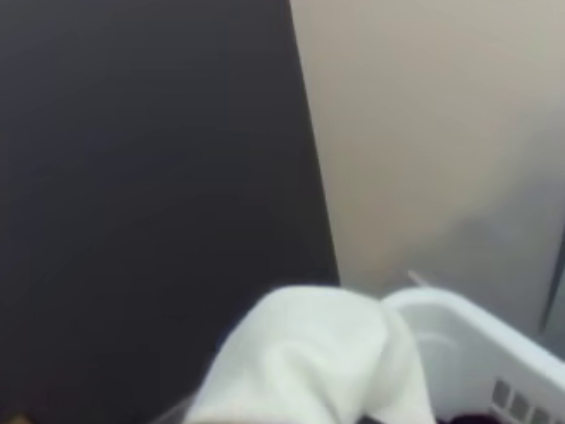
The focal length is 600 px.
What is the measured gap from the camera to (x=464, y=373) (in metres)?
0.493

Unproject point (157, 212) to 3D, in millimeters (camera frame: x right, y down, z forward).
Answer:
(-225, -1, 1055)

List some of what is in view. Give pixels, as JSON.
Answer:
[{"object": "white cloth", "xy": [309, 361]}]

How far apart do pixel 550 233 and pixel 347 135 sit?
17.44 inches

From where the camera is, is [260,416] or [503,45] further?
[503,45]

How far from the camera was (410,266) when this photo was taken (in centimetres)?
107.7

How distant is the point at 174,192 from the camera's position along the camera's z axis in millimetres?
1058

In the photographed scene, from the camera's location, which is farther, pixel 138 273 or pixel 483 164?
pixel 138 273

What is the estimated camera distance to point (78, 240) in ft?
3.241

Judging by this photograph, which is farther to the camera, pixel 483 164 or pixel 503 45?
pixel 483 164

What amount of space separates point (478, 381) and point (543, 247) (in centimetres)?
32.6

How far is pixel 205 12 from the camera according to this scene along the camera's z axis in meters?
0.915

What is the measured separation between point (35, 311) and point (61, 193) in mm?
232

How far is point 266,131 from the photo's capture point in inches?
43.38

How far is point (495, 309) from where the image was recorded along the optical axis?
35.40 inches

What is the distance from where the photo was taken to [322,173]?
1216mm

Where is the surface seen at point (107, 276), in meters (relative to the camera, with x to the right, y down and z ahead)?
(-0.323, 0.113, 1.058)

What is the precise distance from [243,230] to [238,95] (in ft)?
0.958
